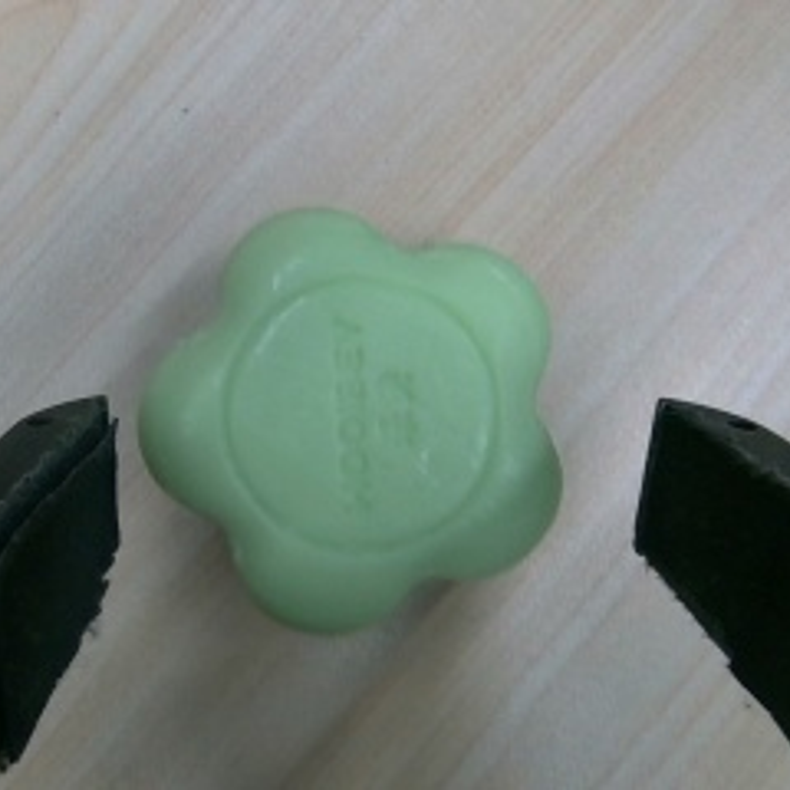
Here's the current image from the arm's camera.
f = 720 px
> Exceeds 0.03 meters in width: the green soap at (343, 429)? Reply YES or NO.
YES
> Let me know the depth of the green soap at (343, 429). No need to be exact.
10 centimeters
